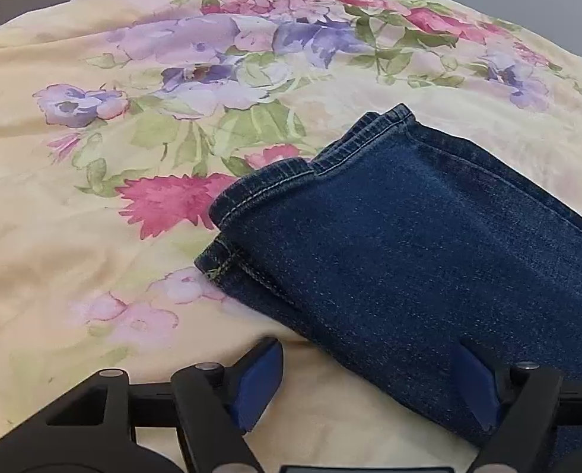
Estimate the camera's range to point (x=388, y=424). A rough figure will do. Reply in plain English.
The depth is 15 cm.
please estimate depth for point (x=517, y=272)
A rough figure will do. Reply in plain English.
It's about 19 cm away.
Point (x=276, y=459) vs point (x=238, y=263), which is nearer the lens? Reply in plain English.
That's point (x=276, y=459).
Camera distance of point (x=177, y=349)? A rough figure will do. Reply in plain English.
16 cm from the camera.
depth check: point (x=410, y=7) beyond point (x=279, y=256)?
yes
